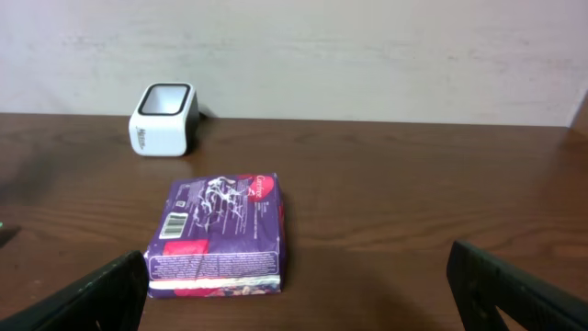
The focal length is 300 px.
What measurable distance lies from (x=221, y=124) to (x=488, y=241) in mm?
467

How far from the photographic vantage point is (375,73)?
553 mm

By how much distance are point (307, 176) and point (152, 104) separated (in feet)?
0.903

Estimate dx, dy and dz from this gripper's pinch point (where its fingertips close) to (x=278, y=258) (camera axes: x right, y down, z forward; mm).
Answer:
(-10, 44, 154)

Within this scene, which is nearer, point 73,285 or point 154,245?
point 73,285

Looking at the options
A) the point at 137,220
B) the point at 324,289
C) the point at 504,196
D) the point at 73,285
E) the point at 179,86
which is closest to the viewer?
the point at 73,285

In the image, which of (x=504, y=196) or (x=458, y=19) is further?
(x=458, y=19)

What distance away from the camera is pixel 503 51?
527 millimetres

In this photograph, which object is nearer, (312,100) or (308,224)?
(308,224)

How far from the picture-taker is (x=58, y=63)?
561 millimetres

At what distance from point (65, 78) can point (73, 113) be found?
73mm

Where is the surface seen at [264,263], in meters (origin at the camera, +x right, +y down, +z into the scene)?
(-0.023, 0.082, 0.247)

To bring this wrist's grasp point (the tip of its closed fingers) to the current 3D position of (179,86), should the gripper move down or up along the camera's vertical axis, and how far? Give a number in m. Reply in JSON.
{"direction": "up", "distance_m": 0.166}

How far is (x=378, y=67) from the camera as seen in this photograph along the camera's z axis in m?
0.548

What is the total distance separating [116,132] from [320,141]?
1.233 feet

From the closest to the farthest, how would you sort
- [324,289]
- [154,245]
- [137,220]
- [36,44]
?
[154,245] < [324,289] < [137,220] < [36,44]

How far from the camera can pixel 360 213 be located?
1.194 ft

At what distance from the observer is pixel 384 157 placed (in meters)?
0.481

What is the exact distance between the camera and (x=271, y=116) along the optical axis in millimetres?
604

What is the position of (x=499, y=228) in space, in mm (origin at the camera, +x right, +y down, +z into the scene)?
(241, 74, 343)

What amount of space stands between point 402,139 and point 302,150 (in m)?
0.187

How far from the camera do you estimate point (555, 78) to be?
54.8cm

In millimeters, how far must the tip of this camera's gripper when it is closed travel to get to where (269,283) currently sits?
178

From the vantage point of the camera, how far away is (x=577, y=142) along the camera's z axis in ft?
1.751

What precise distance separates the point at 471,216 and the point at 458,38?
334mm

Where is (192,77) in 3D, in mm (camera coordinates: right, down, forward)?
(-189, -165, 568)

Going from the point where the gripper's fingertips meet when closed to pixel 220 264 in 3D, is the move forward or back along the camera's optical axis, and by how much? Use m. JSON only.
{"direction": "forward", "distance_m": 0.151}
